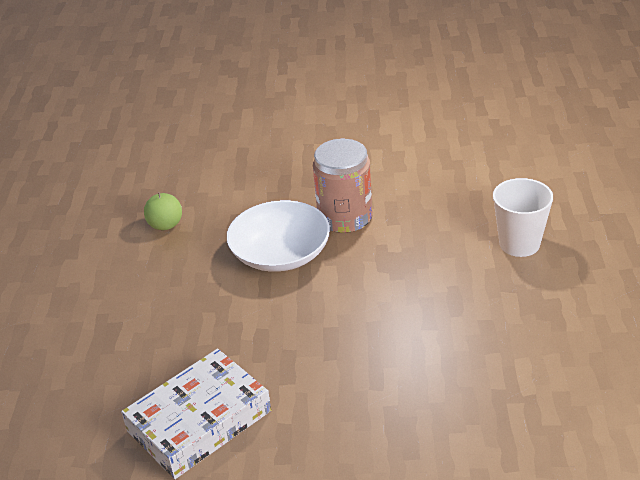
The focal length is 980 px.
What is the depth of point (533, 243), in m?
1.469
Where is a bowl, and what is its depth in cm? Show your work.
Position in the image: (278, 235)
Edges: (227, 236), (327, 236)
Size in pixels = 327 - 227 = 100 px
Actual size ≈ 15.5 cm
Depth = focal length * actual size / size in pixels = 980 * 15.5 / 100 = 151.9 cm
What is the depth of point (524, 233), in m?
1.449
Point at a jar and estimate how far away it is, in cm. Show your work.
Position in the image: (343, 184)
Edges: (340, 139), (345, 232)
Size in pixels = sqrt((345 - 340)^2 + (232 - 139)^2) = 93 px
Actual size ≈ 14.6 cm
Depth = focal length * actual size / size in pixels = 980 * 14.6 / 93 = 153.8 cm
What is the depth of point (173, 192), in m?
1.683
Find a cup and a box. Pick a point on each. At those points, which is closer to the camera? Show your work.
Cup: at (521, 226), depth ≈ 143.9 cm
Box: at (196, 412), depth ≈ 124.0 cm
Comparison: 124.0 < 143.9
Closer: box
